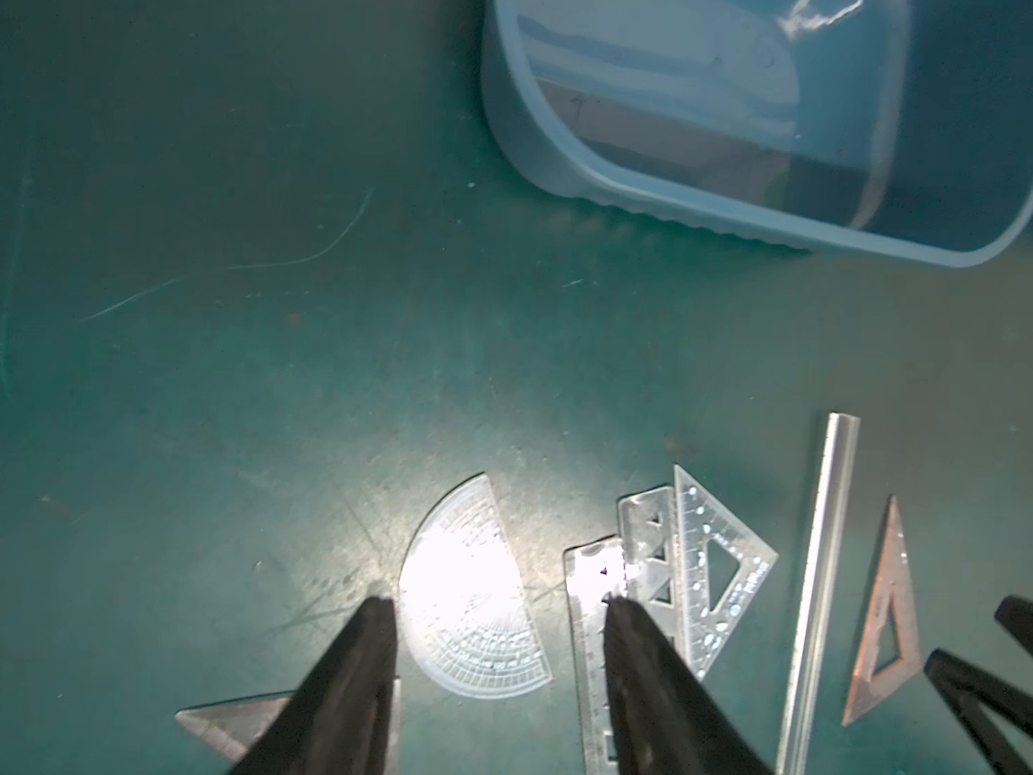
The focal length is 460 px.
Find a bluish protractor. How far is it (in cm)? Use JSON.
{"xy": [463, 537], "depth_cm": 20.7}
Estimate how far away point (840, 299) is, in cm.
25.4
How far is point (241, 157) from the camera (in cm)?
16.9
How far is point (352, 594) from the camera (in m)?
0.196
